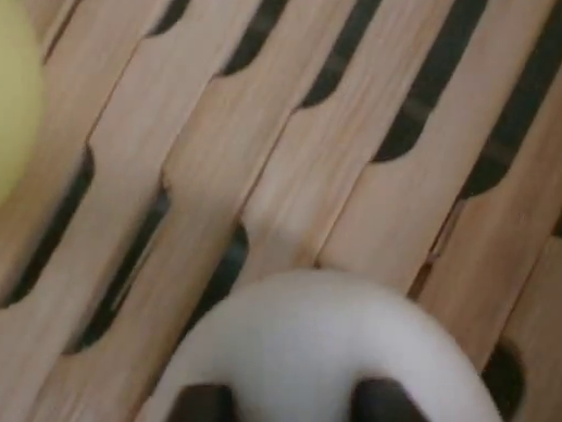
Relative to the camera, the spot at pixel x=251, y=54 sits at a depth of 169 mm.
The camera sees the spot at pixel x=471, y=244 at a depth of 153 mm.
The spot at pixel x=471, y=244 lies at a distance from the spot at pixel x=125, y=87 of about 64 mm.
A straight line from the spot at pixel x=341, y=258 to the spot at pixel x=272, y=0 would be 47 mm long.
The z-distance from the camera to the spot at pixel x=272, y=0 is 169 mm.
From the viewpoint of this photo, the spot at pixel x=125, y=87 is 169 mm away.
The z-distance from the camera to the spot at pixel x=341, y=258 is 156 mm.
